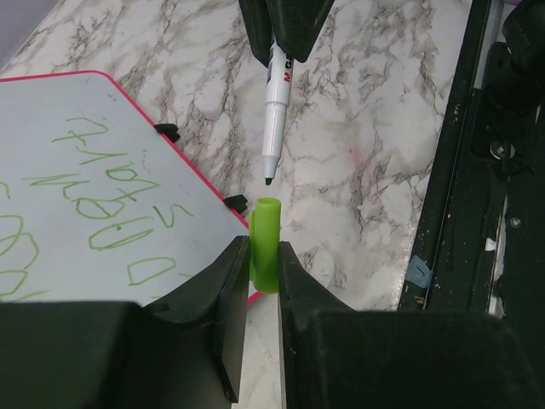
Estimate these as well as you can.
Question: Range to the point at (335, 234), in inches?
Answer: It's roughly 16.1 inches from the lens.

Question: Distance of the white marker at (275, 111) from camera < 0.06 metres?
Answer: No

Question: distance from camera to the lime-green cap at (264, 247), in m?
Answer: The depth is 0.141 metres.

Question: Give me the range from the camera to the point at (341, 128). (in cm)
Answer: Looks like 46.6 centimetres.

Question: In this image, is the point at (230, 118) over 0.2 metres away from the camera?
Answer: Yes

